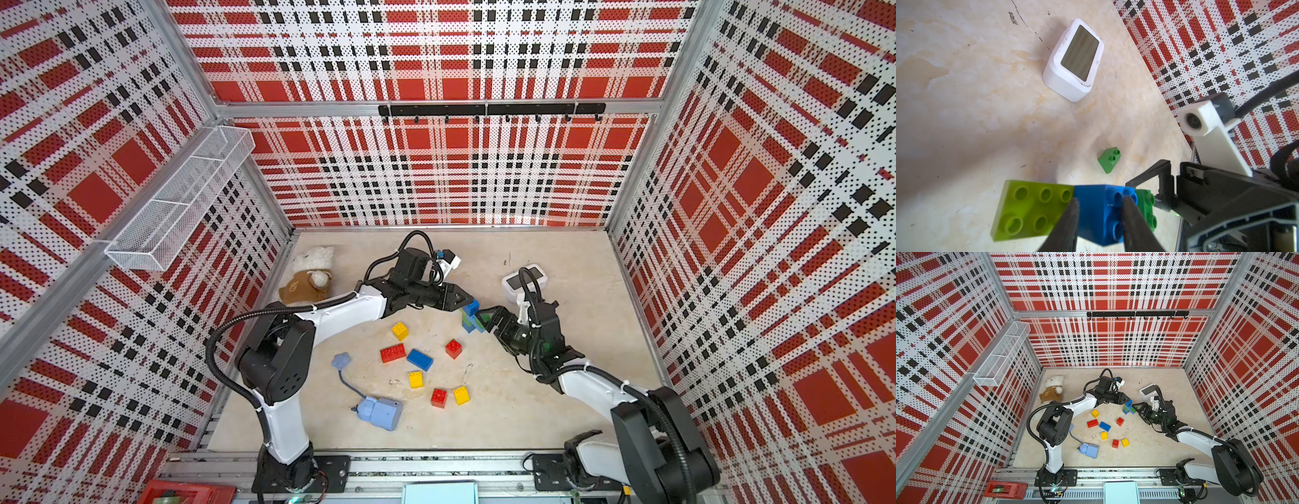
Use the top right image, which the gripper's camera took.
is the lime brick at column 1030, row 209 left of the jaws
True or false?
true
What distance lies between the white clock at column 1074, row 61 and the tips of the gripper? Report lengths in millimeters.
202
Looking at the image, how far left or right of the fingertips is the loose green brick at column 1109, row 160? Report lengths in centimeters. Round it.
right by 2
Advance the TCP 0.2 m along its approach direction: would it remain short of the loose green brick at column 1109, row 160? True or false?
false
